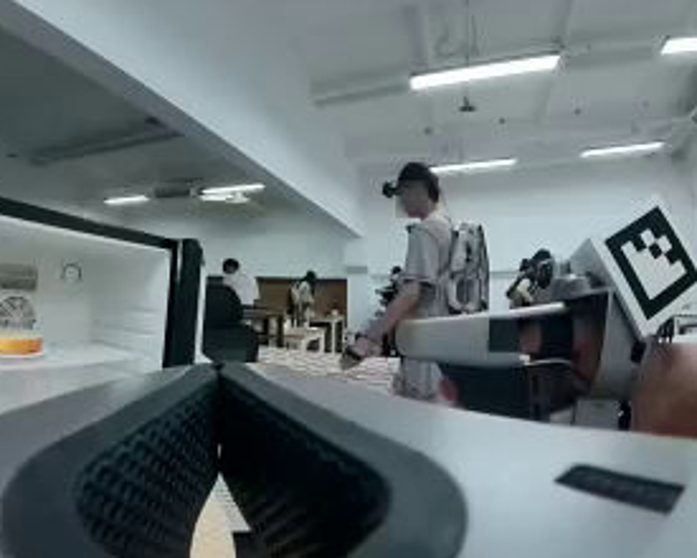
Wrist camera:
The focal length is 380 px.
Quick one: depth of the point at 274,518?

About 0.09 m.

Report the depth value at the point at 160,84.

About 1.67 m.

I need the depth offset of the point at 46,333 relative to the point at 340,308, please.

About -5.91 m.

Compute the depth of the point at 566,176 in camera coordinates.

About 6.26 m.

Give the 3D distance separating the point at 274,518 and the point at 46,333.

About 0.72 m.

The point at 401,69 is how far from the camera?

About 3.90 m.

